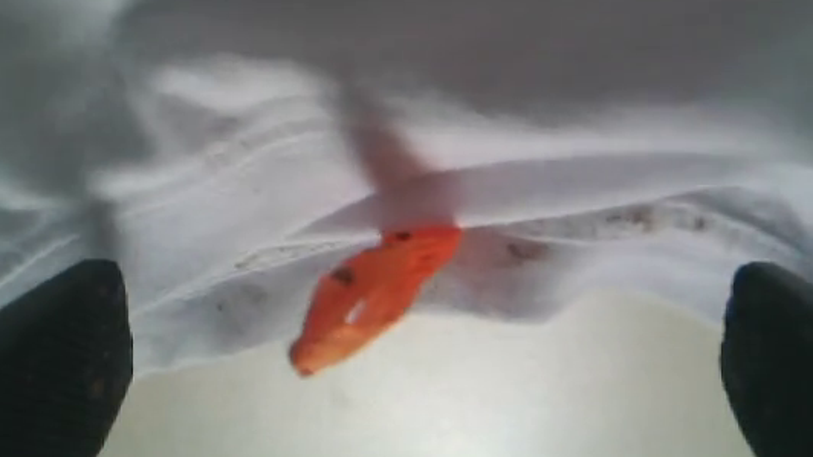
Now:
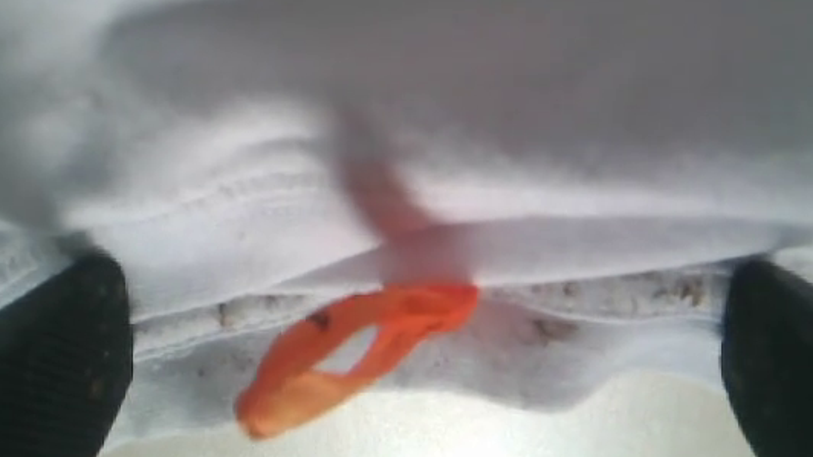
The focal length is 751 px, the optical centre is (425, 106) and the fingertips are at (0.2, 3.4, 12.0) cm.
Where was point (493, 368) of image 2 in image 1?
[477, 289]
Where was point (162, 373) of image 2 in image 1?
[185, 310]
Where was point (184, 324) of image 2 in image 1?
[204, 271]
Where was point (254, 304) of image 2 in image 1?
[269, 251]
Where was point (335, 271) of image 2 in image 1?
[339, 217]
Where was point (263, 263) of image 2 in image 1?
[276, 214]
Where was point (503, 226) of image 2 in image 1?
[482, 172]
